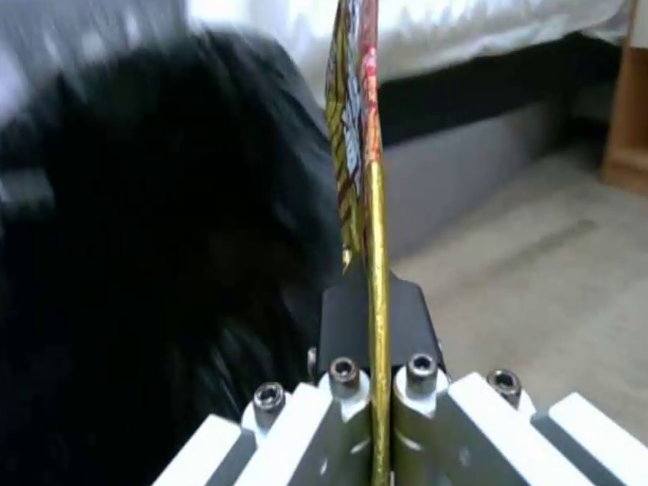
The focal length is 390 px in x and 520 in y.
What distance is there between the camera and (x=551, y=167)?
45.78 inches

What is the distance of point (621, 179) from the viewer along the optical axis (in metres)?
1.01

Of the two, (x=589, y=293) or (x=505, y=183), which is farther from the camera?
(x=505, y=183)

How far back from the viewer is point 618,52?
103.6cm

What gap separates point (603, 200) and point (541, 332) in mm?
513

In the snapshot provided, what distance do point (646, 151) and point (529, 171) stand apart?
287 millimetres

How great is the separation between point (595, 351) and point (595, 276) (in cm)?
19.6

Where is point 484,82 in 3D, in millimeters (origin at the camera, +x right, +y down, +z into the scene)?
(365, -274, 873)

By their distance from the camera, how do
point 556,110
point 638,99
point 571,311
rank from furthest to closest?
1. point 556,110
2. point 638,99
3. point 571,311

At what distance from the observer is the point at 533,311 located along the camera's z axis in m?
0.69

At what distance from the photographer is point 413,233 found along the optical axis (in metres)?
0.87

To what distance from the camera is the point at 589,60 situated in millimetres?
1020

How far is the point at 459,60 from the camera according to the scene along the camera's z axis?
768 millimetres

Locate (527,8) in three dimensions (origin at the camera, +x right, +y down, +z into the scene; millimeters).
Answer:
(418, -361, 779)

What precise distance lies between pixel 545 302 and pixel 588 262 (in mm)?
167

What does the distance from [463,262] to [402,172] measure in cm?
19.6

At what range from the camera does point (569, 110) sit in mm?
1320

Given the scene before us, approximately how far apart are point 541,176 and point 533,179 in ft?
0.09

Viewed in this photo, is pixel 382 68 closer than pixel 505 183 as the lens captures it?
Yes

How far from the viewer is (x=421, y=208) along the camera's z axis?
0.86 metres

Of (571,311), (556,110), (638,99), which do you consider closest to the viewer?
(571,311)

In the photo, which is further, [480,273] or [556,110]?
[556,110]

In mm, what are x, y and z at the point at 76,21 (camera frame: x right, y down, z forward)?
(-289, -194, 460)
